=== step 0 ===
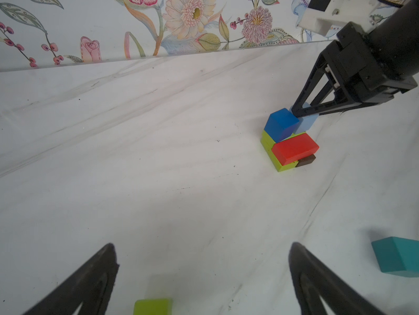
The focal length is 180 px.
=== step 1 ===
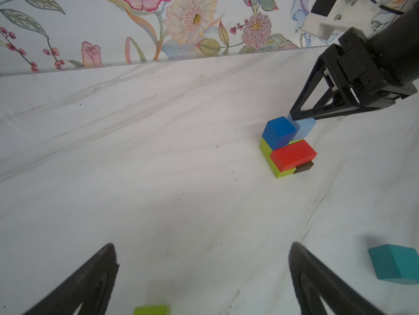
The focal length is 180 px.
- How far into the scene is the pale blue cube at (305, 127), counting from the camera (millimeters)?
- 265 mm.
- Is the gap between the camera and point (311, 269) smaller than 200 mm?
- Yes.
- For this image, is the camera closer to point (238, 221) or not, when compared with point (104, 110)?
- Yes.
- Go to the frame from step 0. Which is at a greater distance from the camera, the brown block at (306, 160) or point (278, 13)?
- Point (278, 13).
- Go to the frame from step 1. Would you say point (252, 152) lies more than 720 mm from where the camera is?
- No.
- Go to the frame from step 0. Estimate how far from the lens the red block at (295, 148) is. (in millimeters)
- 263 mm.
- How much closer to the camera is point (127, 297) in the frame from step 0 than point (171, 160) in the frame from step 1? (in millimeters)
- 101 mm.
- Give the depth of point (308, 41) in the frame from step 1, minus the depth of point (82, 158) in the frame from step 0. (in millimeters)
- 298 mm.
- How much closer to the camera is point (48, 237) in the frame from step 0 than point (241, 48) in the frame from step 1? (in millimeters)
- 319 mm.
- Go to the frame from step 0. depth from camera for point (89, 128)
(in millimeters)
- 303 mm.
